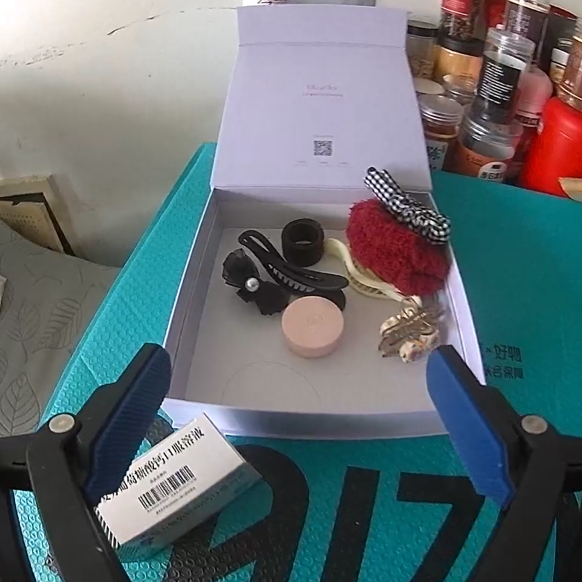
Question: Is the width of the round pink compact over 1 in?
1: No 2: Yes
Answer: 2: Yes

Question: To drag the black-and-white checked bow across to the round pink compact, does it go up or down in the image?
1: up 2: down
Answer: 2: down

Question: Which direction, right or left, gets the black-and-white checked bow over to the lilac box located at column 320, row 104?
1: left 2: right
Answer: 1: left

Question: Would a person carrying the black-and-white checked bow over to the round pink compact have to move it toward the right or the left side of the photo?
1: left 2: right
Answer: 1: left

Question: Vertical direction only, in the image: which way is the lilac box located at column 320, row 104 from the fluffy red scrunchie, up or down?
1: down 2: up
Answer: 2: up

Question: Is the fluffy red scrunchie too wide relative to a 0.91 in gripper opening?
1: No 2: Yes
Answer: 2: Yes

